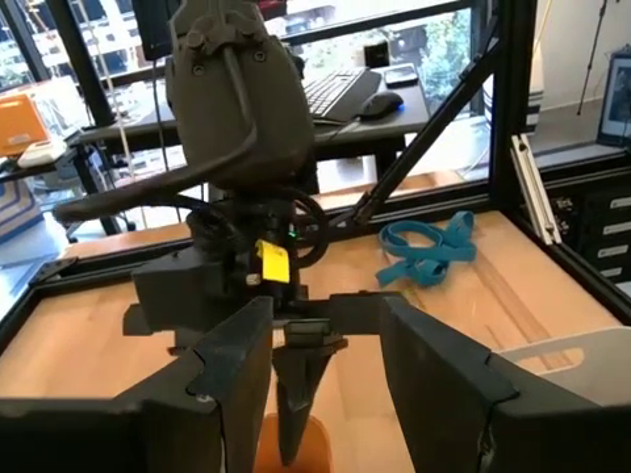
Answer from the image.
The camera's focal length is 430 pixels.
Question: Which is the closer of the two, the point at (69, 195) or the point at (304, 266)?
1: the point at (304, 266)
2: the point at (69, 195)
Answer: 1

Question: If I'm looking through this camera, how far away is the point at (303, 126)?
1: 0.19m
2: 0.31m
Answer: 1

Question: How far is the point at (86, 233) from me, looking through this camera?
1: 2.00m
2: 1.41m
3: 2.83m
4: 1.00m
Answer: 3

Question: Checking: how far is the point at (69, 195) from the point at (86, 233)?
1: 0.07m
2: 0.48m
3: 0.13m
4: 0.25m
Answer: 2

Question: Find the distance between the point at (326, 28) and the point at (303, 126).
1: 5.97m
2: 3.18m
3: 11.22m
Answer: 2

